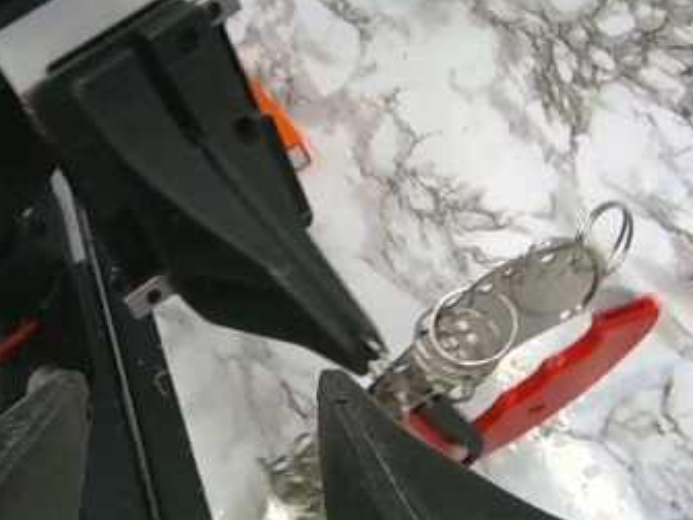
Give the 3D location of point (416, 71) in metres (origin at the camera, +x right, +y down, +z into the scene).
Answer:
(0.048, -0.133, 0.592)

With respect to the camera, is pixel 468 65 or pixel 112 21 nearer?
pixel 112 21

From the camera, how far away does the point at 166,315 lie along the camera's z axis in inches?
21.27

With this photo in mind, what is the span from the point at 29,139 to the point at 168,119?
14.6 cm

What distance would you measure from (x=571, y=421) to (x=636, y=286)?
8.3cm

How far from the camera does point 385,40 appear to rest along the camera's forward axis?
621mm

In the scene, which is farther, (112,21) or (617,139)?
(617,139)

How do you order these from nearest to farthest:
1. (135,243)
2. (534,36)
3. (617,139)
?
(135,243), (617,139), (534,36)

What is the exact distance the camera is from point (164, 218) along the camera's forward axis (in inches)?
10.54

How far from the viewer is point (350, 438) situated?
4.23 inches

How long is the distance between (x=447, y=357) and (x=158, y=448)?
0.31m

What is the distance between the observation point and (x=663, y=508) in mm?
388

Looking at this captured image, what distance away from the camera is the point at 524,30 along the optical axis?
581 millimetres

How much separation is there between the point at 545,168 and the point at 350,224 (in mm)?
123

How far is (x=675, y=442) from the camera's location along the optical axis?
0.40 m

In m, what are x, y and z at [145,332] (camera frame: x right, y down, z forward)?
(-0.137, 0.049, 0.541)

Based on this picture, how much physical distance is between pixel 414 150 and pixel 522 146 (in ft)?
0.23

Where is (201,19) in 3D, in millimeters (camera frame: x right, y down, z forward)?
(-45, -74, 249)

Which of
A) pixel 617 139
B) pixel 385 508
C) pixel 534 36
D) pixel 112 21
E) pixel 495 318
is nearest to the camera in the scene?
pixel 385 508

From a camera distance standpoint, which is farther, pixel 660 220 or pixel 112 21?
pixel 660 220

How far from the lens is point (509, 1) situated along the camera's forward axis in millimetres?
602

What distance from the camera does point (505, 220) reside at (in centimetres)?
50.0

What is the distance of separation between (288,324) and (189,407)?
0.26 meters
